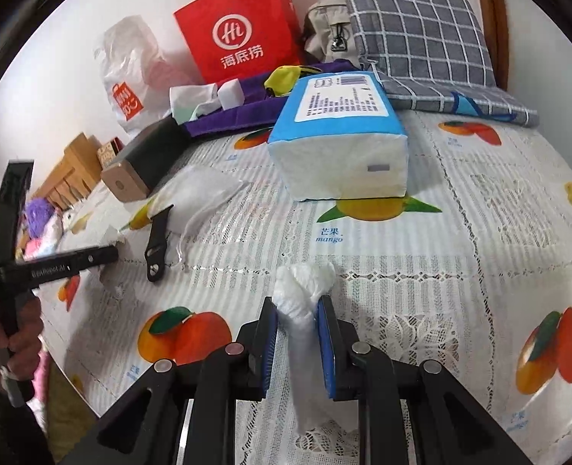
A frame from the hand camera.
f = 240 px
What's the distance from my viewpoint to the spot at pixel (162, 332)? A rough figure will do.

About 14 cm from the camera.

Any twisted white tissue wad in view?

Yes

